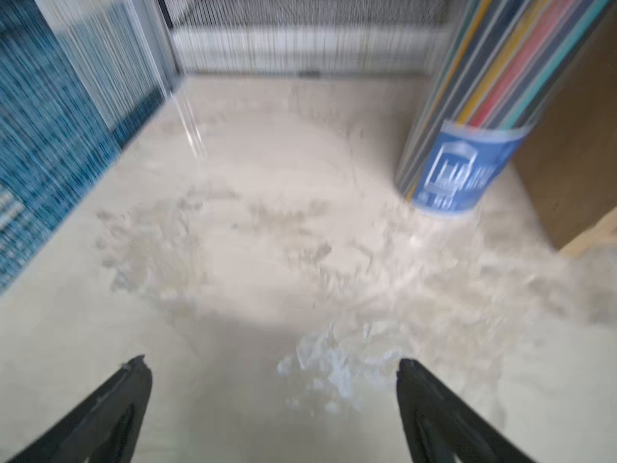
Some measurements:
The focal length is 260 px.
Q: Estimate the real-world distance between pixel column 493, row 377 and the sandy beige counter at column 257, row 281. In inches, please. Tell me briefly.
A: It's about 5.7in.
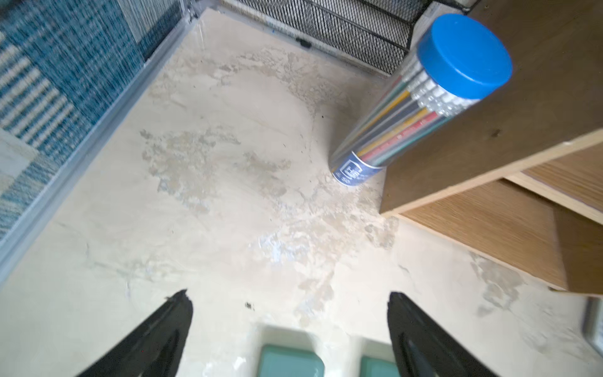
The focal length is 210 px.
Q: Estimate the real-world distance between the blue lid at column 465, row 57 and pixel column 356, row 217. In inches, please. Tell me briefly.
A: It's about 8.4in.
